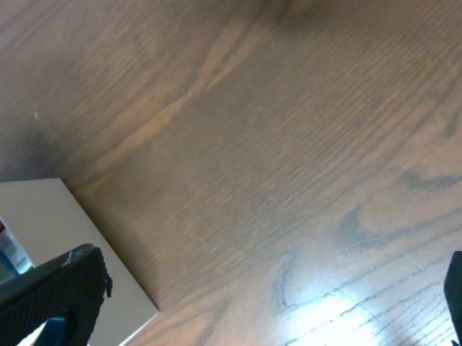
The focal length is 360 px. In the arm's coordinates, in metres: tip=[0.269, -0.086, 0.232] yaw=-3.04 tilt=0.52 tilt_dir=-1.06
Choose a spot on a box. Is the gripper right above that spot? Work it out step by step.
Box: at (32, 209)
Where the gripper would land: (330, 196)
Offset right in the image ≈ -0.278 m
Offset up in the image ≈ -0.013 m
Image right, in the arm's axes = (cos(yaw), sin(yaw)) = (cos(-3.04), sin(-3.04)) = (-0.995, -0.101)
Image up, in the arm's axes = (-sin(yaw), cos(yaw)) = (0.101, -0.995)
Move = offset right × image right + offset up × image up = -0.278 × (-0.995, -0.101) + (-0.013) × (0.101, -0.995) = (0.275, 0.041) m
Target = tip + move = (0.269, -0.086) + (0.275, 0.041) = (0.544, -0.045) m
Length of the move = √(0.275² + 0.041²) = 0.278 m
Lined up (within 0.02 m)? 0.278 ≥ 0.02, so no
